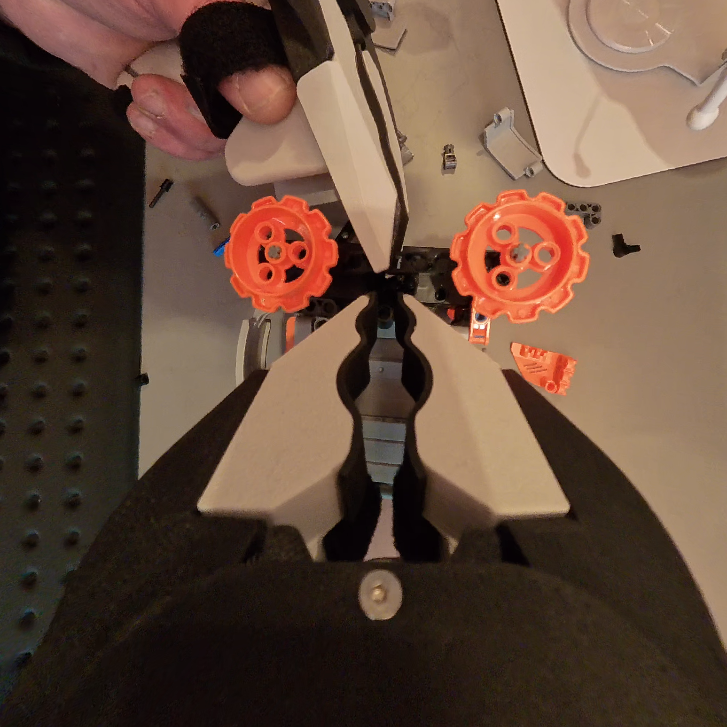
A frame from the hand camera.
Seen from the camera, pixel (x=643, y=1) lies at a depth of 23 cm.
Behind pixel (x=433, y=291), at a greater camera distance, sits pixel (x=194, y=410), by 12 cm.
Looking through the camera, pixel (x=39, y=350) is about 25 cm away.
